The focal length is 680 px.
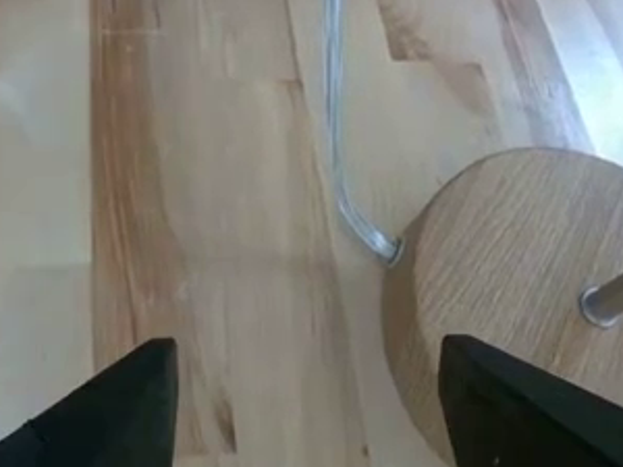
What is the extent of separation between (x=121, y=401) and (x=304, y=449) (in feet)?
0.533

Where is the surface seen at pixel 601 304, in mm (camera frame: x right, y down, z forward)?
(98, 24, 238)

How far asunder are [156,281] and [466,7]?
21.7 centimetres

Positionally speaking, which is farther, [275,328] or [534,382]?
[275,328]

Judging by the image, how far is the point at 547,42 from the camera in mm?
354

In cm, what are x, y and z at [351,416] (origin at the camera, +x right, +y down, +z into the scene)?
(1.4, 6.4, 23.9)

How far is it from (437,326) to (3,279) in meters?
0.151

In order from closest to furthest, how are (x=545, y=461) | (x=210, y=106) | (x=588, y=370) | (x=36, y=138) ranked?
(x=545, y=461), (x=588, y=370), (x=36, y=138), (x=210, y=106)

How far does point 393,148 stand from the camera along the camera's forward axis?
0.982ft

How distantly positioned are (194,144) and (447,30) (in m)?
0.147

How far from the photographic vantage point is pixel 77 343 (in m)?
0.227

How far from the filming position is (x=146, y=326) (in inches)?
9.27

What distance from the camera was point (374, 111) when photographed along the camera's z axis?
1.004 feet

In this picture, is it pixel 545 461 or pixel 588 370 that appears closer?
pixel 545 461

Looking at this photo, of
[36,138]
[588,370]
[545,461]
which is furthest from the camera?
[36,138]

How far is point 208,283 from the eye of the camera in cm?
24.9

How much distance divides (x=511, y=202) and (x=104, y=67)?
0.568ft

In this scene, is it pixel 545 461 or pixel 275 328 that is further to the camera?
pixel 275 328

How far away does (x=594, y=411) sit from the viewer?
0.080m

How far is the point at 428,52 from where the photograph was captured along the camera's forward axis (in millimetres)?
330

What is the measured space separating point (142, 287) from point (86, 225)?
32 mm

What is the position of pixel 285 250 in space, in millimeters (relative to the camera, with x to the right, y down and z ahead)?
(-11, 6, 263)

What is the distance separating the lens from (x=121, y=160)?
263mm
